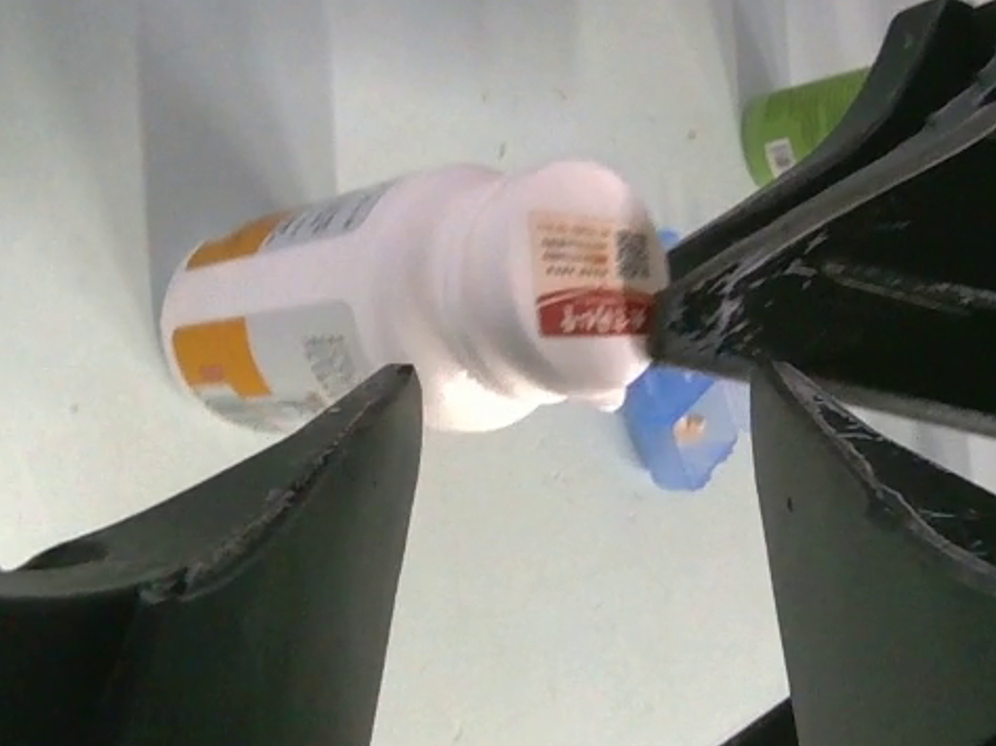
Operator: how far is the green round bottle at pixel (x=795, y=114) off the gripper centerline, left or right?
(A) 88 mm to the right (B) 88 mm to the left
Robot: (A)
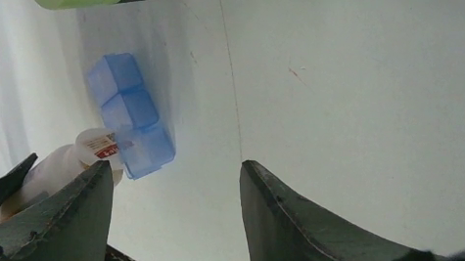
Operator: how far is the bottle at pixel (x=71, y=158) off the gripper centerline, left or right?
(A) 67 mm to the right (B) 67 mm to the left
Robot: (B)
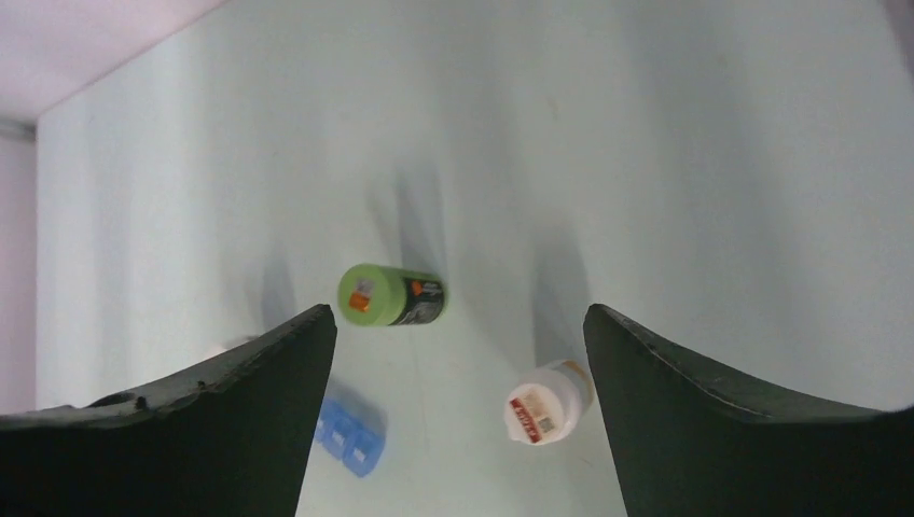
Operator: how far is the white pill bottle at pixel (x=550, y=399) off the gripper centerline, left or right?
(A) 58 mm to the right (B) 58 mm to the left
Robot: (A)
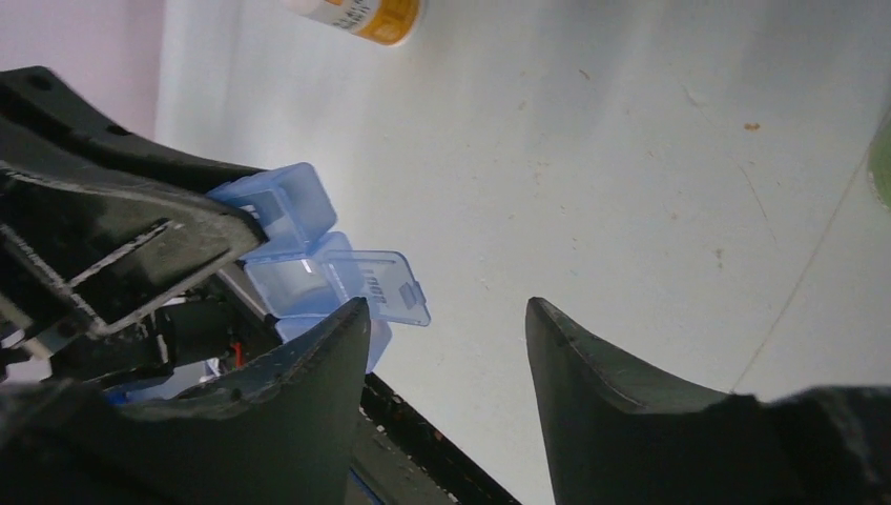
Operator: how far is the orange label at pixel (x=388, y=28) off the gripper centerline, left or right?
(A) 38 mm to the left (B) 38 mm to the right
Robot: (A)
